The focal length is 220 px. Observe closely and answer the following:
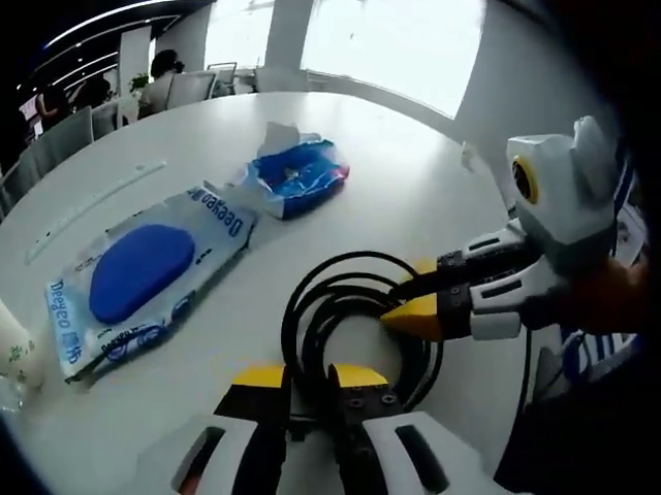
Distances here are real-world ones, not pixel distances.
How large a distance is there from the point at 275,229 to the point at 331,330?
103 millimetres

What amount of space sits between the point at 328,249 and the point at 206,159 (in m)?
0.243

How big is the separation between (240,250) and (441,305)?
154 mm

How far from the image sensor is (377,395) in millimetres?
73

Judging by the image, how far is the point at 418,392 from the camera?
117mm

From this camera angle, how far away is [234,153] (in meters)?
0.285

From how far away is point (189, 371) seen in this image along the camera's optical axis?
0.355 ft

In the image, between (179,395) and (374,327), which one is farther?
(374,327)

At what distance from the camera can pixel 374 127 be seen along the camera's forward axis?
18.74 inches

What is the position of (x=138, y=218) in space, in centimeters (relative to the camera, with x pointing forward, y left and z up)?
(16.2, 19.0, 4.3)

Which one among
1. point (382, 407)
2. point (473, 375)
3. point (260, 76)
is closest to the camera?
point (382, 407)

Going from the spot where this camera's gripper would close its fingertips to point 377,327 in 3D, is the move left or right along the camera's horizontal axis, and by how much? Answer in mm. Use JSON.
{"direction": "right", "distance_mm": 41}

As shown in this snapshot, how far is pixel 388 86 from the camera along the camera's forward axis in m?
1.459

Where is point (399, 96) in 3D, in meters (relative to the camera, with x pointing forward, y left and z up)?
(1.429, -0.654, 1.421)

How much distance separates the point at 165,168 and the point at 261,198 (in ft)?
0.660

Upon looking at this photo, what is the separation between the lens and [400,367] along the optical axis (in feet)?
0.436

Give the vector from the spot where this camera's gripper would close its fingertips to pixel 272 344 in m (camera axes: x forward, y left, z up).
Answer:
(0.007, 0.031, -0.005)

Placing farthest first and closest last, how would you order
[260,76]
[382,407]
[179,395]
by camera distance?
[260,76] > [179,395] > [382,407]

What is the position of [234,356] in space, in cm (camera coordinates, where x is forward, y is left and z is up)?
(12.2, 5.7, -6.2)

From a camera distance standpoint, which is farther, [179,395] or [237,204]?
[237,204]

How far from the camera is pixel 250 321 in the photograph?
139 millimetres

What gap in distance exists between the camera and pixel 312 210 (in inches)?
8.54

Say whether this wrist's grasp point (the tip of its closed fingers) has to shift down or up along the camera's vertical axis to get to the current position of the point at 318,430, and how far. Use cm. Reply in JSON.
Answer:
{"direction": "down", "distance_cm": 4.8}

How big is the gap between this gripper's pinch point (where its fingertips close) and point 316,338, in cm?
1.2

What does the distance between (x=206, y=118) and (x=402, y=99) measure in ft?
5.732

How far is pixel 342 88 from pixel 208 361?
7.682 ft
